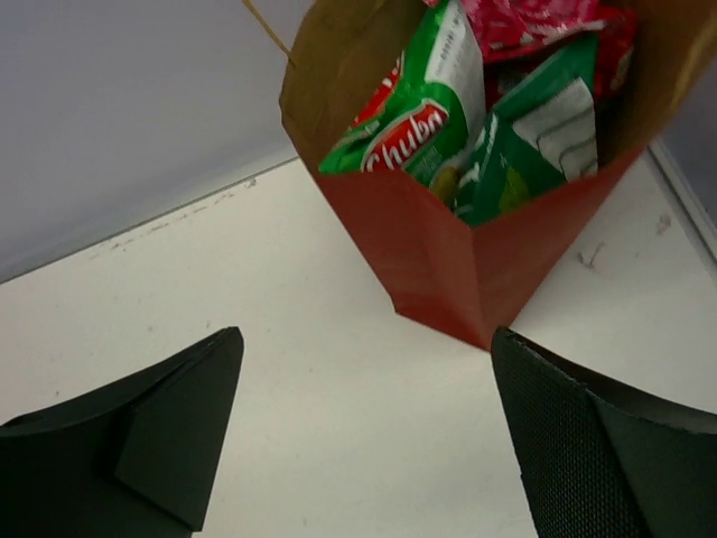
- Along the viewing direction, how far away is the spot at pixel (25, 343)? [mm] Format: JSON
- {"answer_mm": 634}
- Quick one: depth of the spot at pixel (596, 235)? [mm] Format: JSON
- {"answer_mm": 454}
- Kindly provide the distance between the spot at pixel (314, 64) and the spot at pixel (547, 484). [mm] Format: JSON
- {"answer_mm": 302}
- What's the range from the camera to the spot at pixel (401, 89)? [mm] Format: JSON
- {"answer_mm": 290}
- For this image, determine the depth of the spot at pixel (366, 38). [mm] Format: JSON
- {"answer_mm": 341}
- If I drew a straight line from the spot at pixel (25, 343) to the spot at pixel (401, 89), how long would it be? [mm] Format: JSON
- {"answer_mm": 663}
